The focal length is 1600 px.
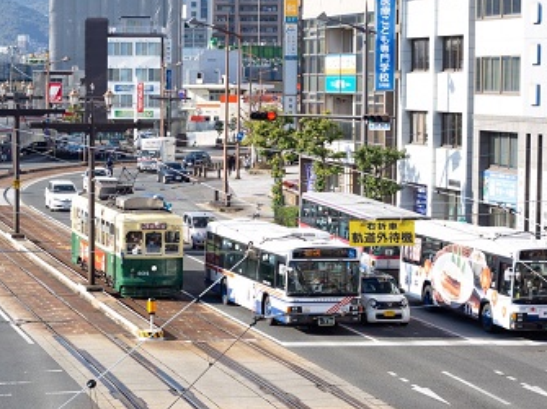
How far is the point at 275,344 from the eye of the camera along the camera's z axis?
49.5 meters

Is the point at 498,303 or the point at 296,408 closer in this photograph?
the point at 296,408

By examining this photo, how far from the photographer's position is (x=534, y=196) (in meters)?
73.1

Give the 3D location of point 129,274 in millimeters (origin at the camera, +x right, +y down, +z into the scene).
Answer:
(-5235, 2560, 58258)

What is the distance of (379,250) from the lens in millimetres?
58944

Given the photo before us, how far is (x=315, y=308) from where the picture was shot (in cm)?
5192

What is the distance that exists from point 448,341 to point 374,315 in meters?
3.14

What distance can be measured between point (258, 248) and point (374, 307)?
4.49 m

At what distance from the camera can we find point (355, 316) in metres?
54.1

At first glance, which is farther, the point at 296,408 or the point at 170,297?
the point at 170,297

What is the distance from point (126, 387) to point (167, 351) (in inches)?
255

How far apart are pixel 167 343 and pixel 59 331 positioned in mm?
4454

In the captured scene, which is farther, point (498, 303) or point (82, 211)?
point (82, 211)

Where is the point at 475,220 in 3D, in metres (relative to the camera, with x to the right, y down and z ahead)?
(9.98, 0.82, 80.26)

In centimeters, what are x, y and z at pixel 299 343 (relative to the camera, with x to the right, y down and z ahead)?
(81, 433, 5006)

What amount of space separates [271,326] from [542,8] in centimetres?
2539

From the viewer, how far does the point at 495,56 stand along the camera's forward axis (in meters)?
77.6

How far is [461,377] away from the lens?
43.7 meters

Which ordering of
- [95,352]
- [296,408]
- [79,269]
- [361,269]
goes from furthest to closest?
[79,269]
[361,269]
[95,352]
[296,408]

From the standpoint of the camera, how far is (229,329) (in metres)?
52.2

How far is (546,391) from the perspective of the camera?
41.5 meters

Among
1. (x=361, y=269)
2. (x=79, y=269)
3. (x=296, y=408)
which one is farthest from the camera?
(x=79, y=269)

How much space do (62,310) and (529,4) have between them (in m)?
28.2
